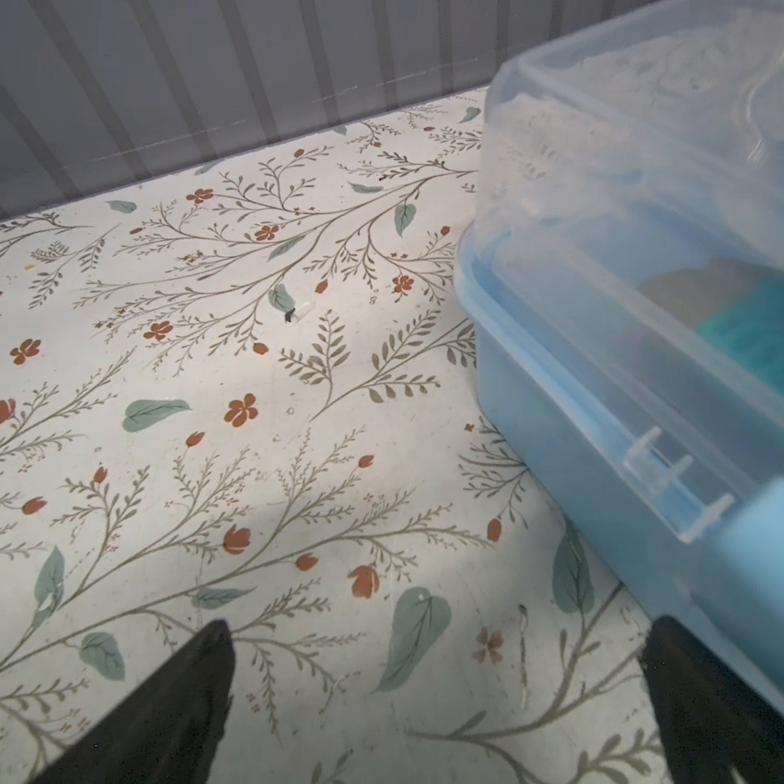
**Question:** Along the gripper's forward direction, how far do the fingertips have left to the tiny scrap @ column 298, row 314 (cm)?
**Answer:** 17.7 cm

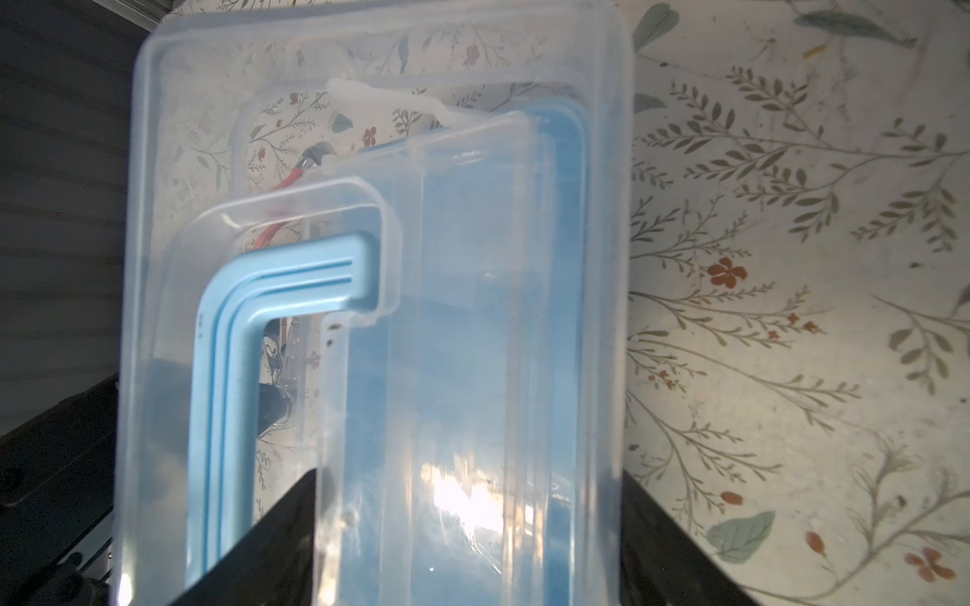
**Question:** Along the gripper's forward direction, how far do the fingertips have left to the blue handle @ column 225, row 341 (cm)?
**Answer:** 1.0 cm

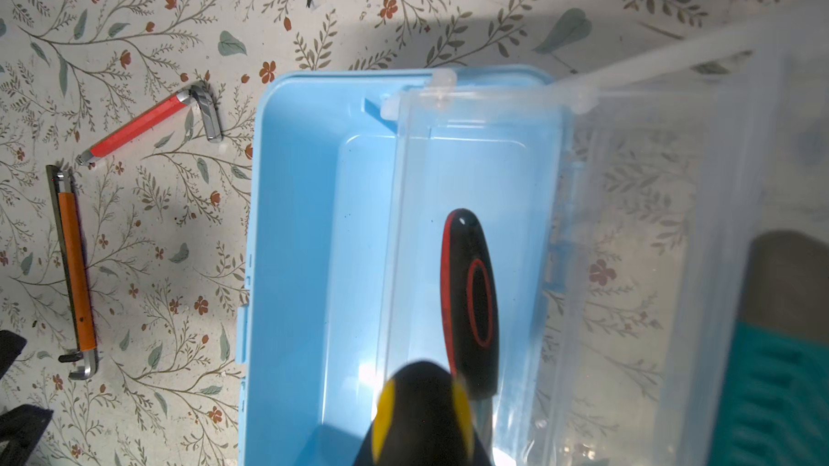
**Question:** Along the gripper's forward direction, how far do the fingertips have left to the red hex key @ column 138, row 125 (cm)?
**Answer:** 24.2 cm

